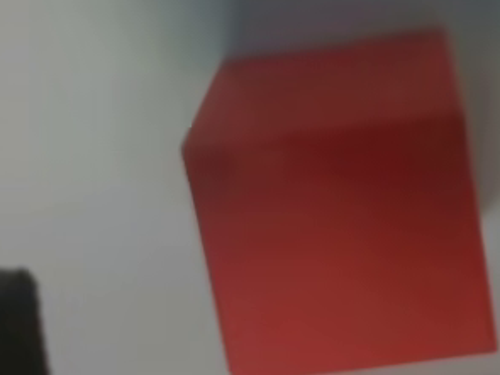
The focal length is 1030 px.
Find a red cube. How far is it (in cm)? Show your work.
Location: (339, 207)
Edges: (201, 230), (476, 188)
Size in the image = √((476 - 201)² + (230 - 188)²) = 278 px
Actual size ≈ 4.0 cm
Depth = focal length · actual size / size in the image = 1030 · 4.0 / 278 = 14.8 cm
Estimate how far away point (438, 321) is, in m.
0.154
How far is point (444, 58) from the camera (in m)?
0.174
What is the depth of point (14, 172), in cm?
19.9
